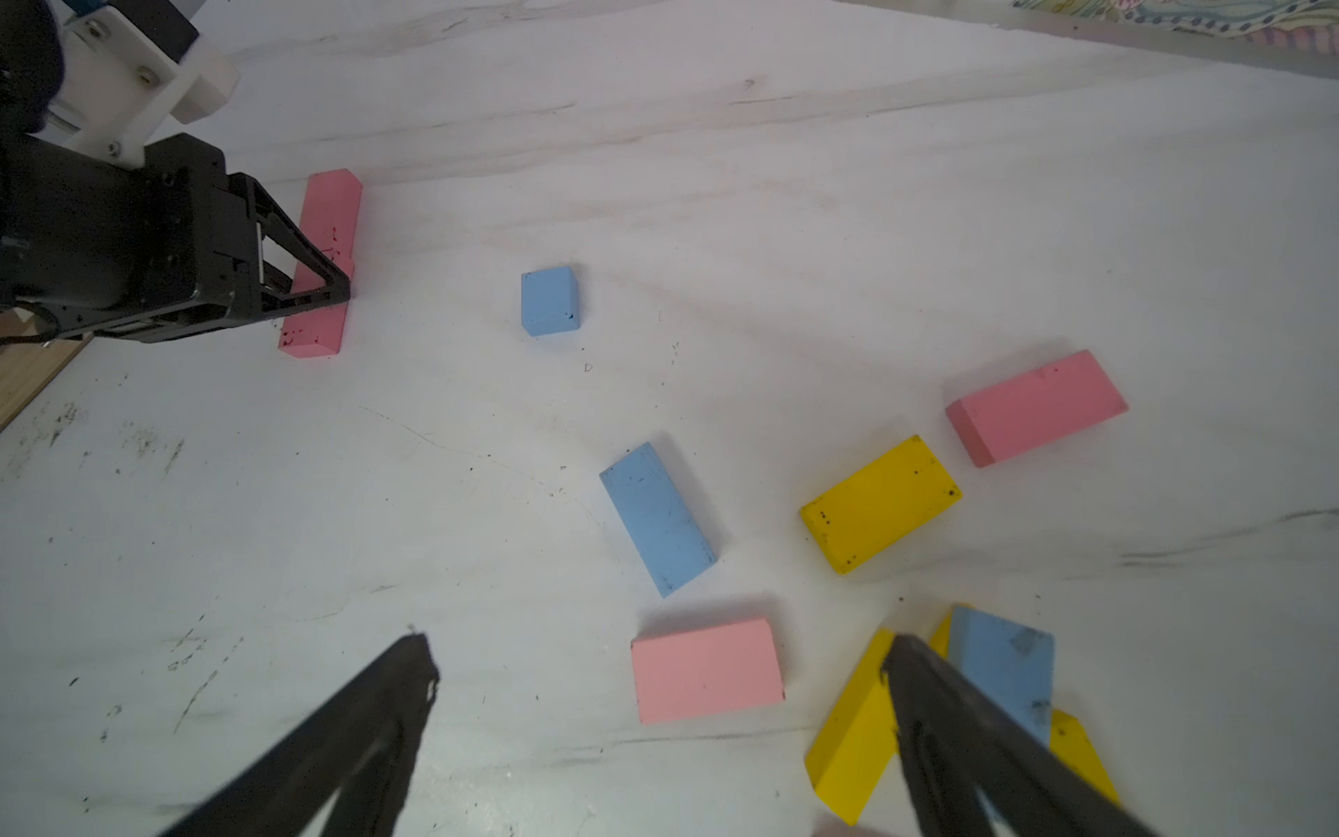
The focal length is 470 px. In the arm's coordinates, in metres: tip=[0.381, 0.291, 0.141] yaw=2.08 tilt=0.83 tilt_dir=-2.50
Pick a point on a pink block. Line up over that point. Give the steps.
Pink block: at (708, 670)
Spot straight below the gripper: (694, 628)
Gap right in the picture ≈ 0.006 m
Gap up in the picture ≈ -0.015 m
Picture right, in the arm's axes = (cos(yaw), sin(yaw)) = (cos(2.08), sin(2.08)) = (-0.487, 0.873)
Picture up, in the arm's axes = (-sin(yaw), cos(yaw)) = (-0.873, -0.487)
Move = gap right × picture right + gap up × picture up = 0.006 × (-0.487, 0.873) + (-0.015) × (-0.873, -0.487) = (0.010, 0.013) m
Target = tip + move = (0.381, 0.291) + (0.010, 0.013) = (0.391, 0.304) m
Length of the move = √(0.010² + 0.013²) = 0.016 m
Already lined up (within 0.02 m)? 0.016 < 0.02, so yes
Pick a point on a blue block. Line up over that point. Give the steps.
Blue block: at (1003, 668)
Spot straight below the gripper: (694, 628)
Gap right in the picture ≈ 0.110 m
Gap up in the picture ≈ -0.010 m
Picture right, in the arm's axes = (cos(yaw), sin(yaw)) = (cos(2.08), sin(2.08)) = (-0.487, 0.873)
Picture up, in the arm's axes = (-sin(yaw), cos(yaw)) = (-0.873, -0.487)
Move = gap right × picture right + gap up × picture up = 0.110 × (-0.487, 0.873) + (-0.010) × (-0.873, -0.487) = (-0.045, 0.101) m
Target = tip + move = (0.381, 0.291) + (-0.045, 0.101) = (0.336, 0.392) m
Length of the move = √((-0.045)² + 0.101²) = 0.111 m
Already lined up (within 0.02 m)? 0.111 ≥ 0.02, so no
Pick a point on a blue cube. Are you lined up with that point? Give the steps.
Blue cube: at (548, 301)
Spot straight below the gripper: (694, 628)
Gap right in the picture ≈ -0.076 m
Gap up in the picture ≈ 0.153 m
Picture right, in the arm's axes = (cos(yaw), sin(yaw)) = (cos(2.08), sin(2.08)) = (-0.487, 0.873)
Picture up, in the arm's axes = (-sin(yaw), cos(yaw)) = (-0.873, -0.487)
Move = gap right × picture right + gap up × picture up = -0.076 × (-0.487, 0.873) + 0.153 × (-0.873, -0.487) = (-0.097, -0.141) m
Target = tip + move = (0.381, 0.291) + (-0.097, -0.141) = (0.284, 0.150) m
Length of the move = √((-0.097)² + (-0.141)²) = 0.171 m
Lined up (within 0.02 m)? 0.171 ≥ 0.02, so no
